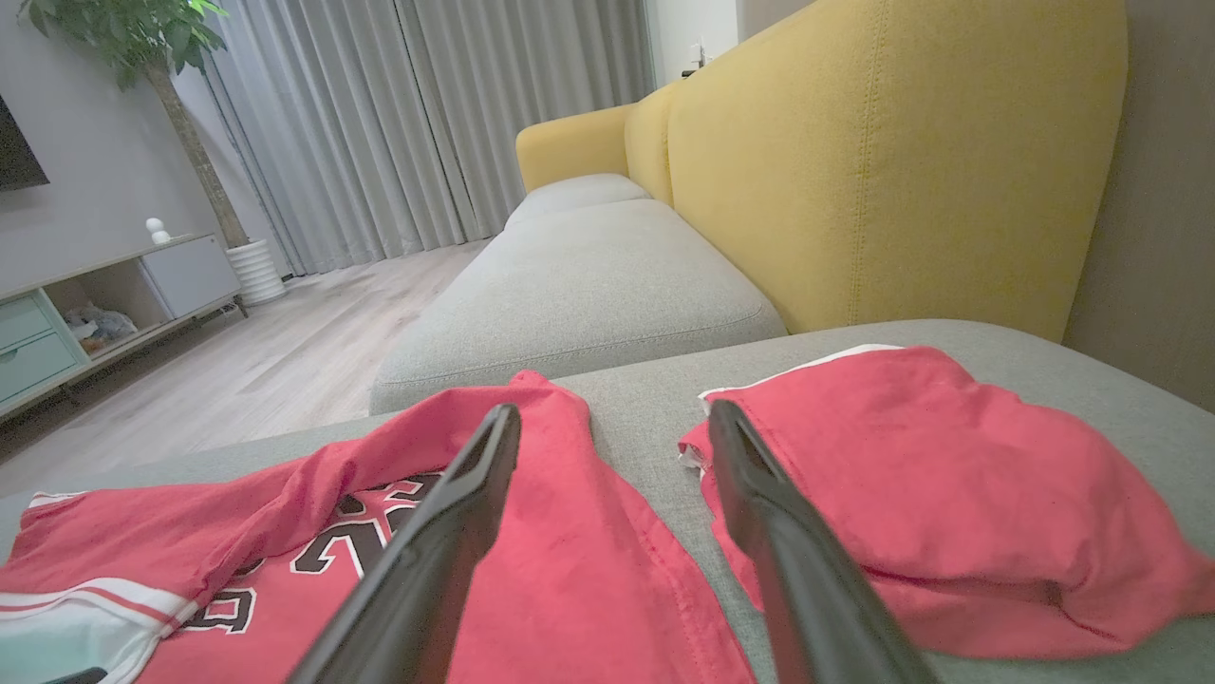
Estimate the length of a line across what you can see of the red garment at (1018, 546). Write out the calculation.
Real span ≈ 16.7 cm
Edge pixels: (856, 355), (1108, 653)
Apparent span = √((1108 - 856)² + (653 - 355)²) = 390 px
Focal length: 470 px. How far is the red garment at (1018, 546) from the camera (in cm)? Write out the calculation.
Distance from the camera = focal length · real span / apparent span = 470 · 16.7 / 390 = 20.1 cm
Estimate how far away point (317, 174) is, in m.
3.26
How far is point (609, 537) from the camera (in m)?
0.21
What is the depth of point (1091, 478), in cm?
17.4
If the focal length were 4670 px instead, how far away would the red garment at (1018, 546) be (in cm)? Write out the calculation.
Distance from the camera = focal length · real span / apparent span = 4670 · 16.7 / 390 = 200.0 cm
